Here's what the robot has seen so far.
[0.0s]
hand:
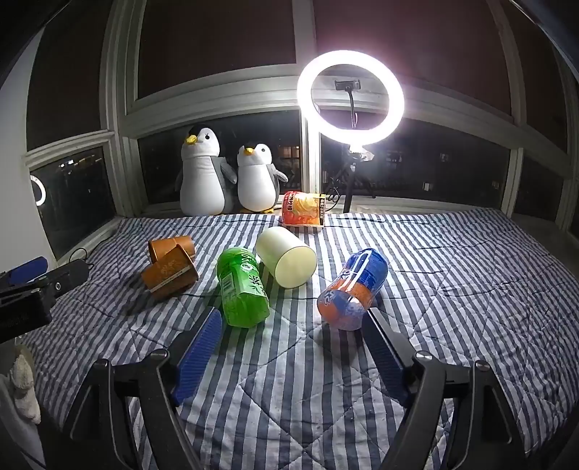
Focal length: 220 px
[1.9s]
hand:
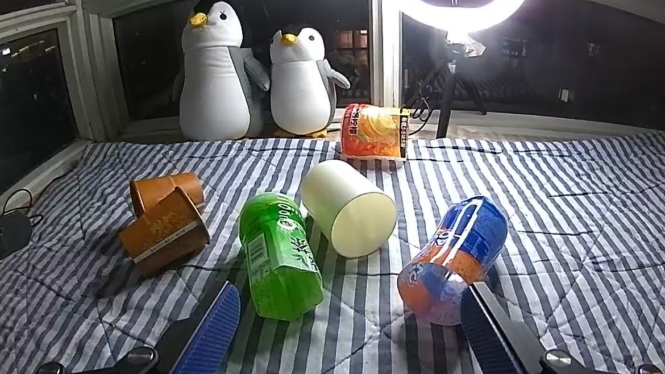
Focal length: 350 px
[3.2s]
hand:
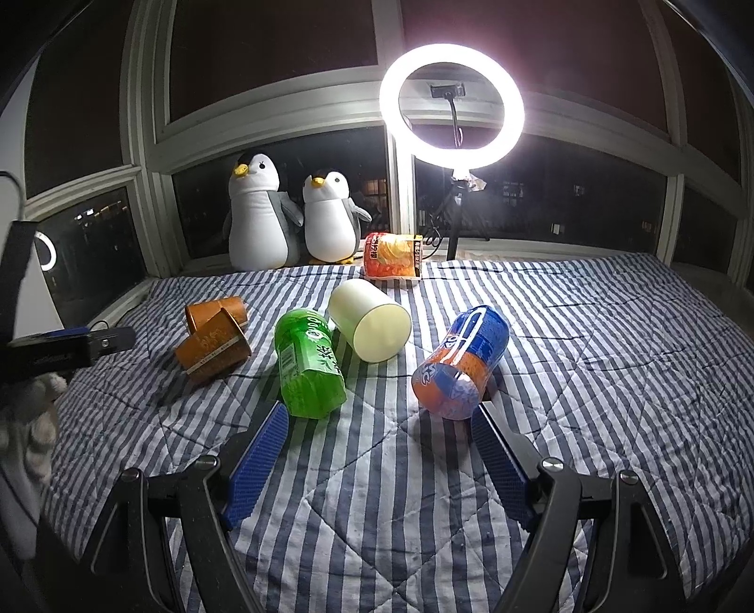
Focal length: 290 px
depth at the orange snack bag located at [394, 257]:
19.0 inches
